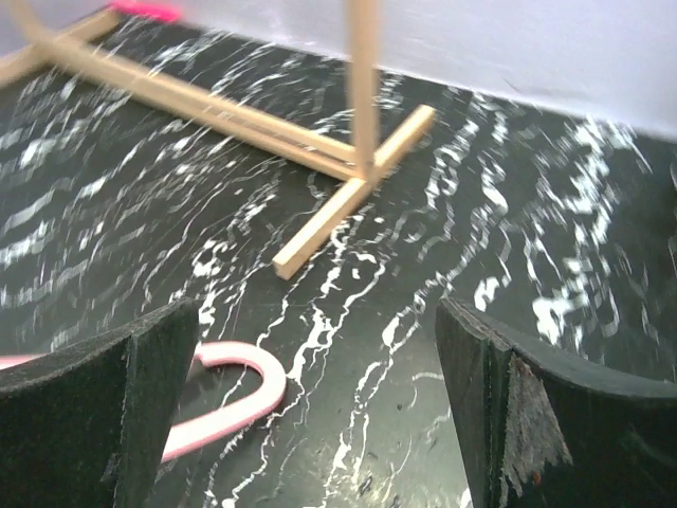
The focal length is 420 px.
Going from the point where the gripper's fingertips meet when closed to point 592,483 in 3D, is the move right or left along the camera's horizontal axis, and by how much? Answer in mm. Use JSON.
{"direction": "right", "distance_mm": 49}

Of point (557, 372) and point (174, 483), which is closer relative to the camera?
point (557, 372)

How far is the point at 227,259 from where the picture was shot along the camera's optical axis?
1.285 feet

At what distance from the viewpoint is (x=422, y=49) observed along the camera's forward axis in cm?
54.3

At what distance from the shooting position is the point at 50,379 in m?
0.07

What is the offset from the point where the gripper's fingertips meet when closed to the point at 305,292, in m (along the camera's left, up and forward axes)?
(0.022, -0.014, 0.216)

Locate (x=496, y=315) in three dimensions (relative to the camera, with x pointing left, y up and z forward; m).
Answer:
(-0.129, -0.048, 0.341)

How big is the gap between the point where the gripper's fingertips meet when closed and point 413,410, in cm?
18.7

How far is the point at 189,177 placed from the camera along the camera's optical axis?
0.47 metres

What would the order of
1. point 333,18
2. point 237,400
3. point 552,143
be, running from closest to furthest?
point 237,400 → point 552,143 → point 333,18

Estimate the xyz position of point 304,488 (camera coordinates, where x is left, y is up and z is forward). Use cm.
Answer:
(2.3, -15.2, 27.3)

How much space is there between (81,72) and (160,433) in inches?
26.80

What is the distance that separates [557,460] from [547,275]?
1.063 ft

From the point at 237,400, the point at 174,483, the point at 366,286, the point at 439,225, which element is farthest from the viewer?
the point at 439,225

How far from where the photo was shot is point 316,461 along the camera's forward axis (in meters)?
0.28

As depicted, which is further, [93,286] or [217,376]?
[93,286]

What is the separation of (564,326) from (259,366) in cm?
24.3

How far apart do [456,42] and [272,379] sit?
18.17 inches

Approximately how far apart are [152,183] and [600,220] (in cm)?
46.6

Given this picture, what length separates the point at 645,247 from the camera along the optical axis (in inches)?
14.74

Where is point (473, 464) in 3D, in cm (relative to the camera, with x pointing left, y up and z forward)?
(-3.7, -5.7, 11.3)

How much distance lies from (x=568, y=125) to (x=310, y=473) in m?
0.47

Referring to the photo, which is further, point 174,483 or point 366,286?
point 366,286

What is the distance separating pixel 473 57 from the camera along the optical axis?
519mm

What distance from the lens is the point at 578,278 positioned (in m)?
0.36

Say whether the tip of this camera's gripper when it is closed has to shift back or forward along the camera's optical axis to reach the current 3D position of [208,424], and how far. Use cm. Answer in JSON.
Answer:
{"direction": "forward", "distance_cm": 10.3}

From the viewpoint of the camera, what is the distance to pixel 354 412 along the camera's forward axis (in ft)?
0.99
